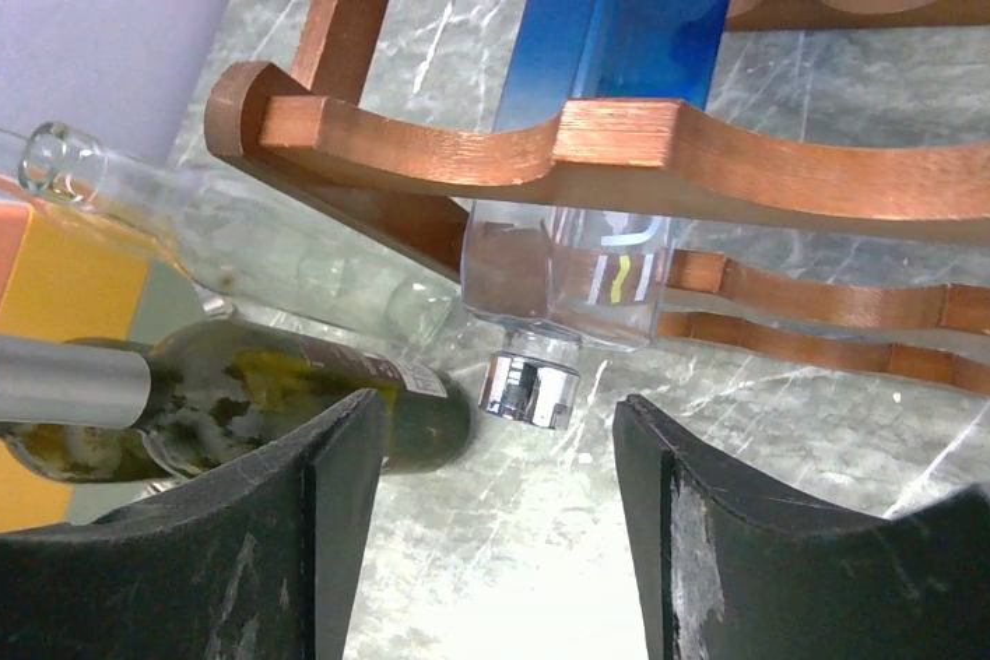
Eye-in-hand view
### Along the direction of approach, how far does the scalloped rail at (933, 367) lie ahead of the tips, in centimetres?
9.3 centimetres

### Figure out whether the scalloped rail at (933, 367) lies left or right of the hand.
right

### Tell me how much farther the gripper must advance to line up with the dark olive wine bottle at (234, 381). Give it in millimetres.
68 millimetres

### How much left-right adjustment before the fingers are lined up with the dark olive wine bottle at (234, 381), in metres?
0.117 metres to the left

